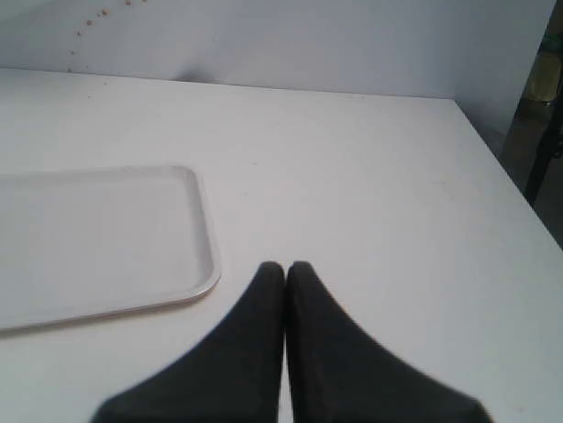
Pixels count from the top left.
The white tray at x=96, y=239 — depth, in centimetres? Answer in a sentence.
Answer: The white tray at x=96, y=239 sits 39.0 cm from the camera.
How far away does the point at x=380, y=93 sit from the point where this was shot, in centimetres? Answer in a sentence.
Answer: The point at x=380, y=93 appears at a camera distance of 69.9 cm.
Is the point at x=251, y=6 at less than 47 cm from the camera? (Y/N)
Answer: N
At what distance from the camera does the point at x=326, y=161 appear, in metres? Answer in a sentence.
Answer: Seen from the camera, the point at x=326, y=161 lies at a depth of 0.529 m.
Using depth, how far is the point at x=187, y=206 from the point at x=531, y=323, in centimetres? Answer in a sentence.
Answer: The segment joining the point at x=187, y=206 and the point at x=531, y=323 has a length of 30.5 cm.
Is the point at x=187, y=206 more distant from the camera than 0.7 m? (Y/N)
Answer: N
